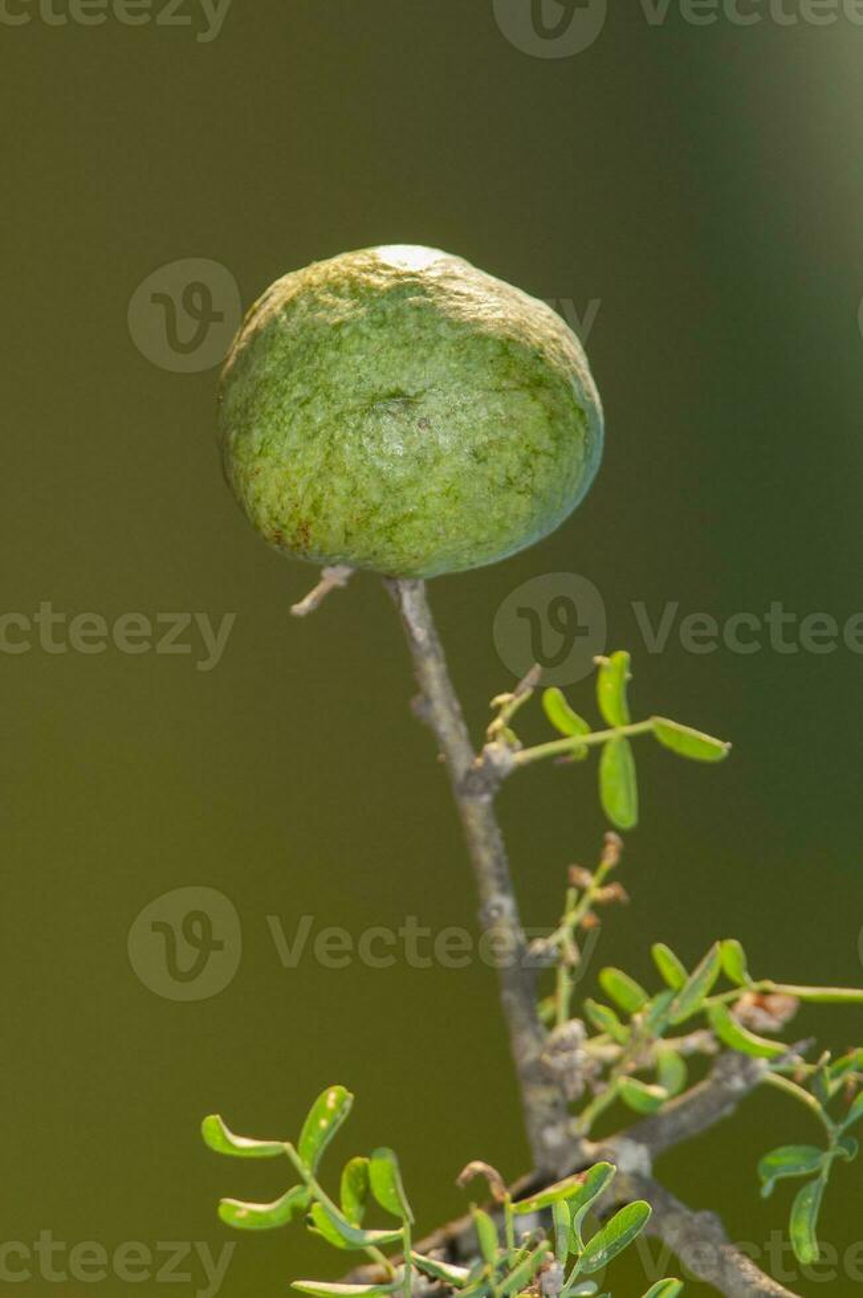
> Report the point-to-point distance between the thin twig at pixel (491,882) and the green round fruit at pixel (407,413). Tell me briefly.
Approximately 0.039 m.
> is the green round fruit closer than 0.2 m to the camera
True or false?
True.
> how far between the point at (469,388) and the point at (280,371)
Tell me briefly.
0.013 m or so.
> If I'm looking through this camera, how far away is the thin twig at pixel (491,882)? Tell me briefly.
Maybe 0.156 m.
> Depth to the point at (280,371), please. Tell me briefly.
About 0.140 m.
> I need the actual distance from the point at (564,457) to the point at (292,379), not the on-screen one. Tell me briefly.
approx 0.020 m
